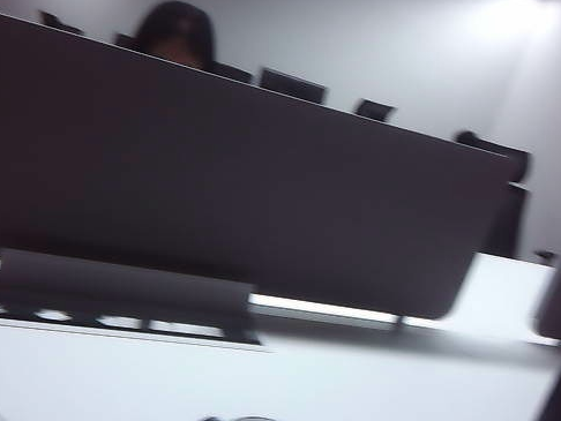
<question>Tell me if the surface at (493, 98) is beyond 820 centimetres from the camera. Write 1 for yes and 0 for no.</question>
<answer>0</answer>
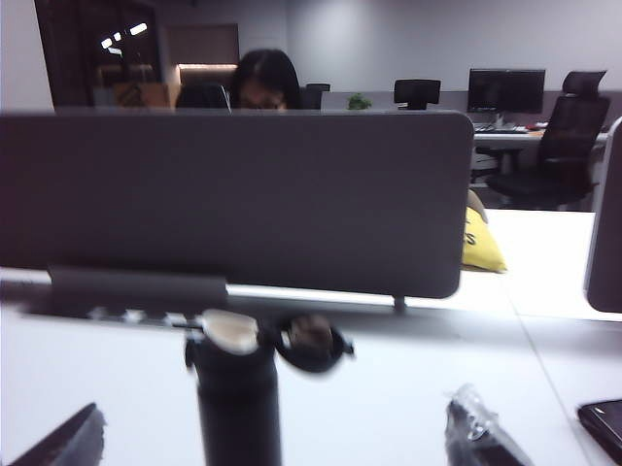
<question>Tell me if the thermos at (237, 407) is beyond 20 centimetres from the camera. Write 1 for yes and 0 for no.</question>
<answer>1</answer>
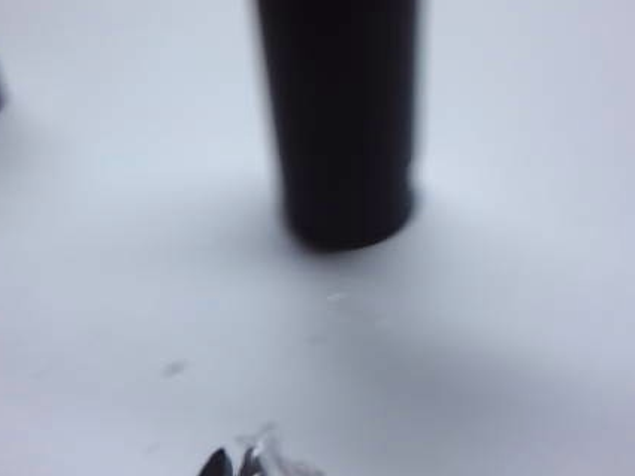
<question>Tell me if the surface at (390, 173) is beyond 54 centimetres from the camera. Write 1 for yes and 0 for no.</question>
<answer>0</answer>
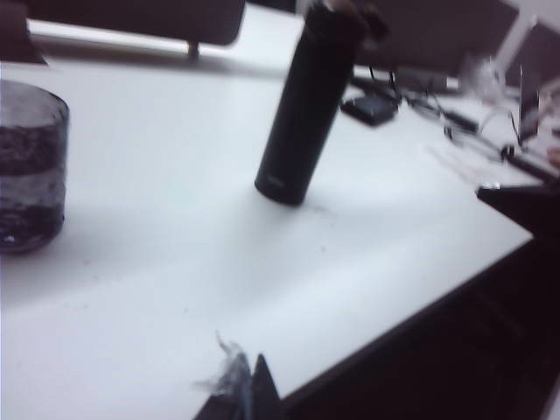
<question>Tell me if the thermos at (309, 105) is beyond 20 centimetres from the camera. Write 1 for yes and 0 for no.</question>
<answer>1</answer>
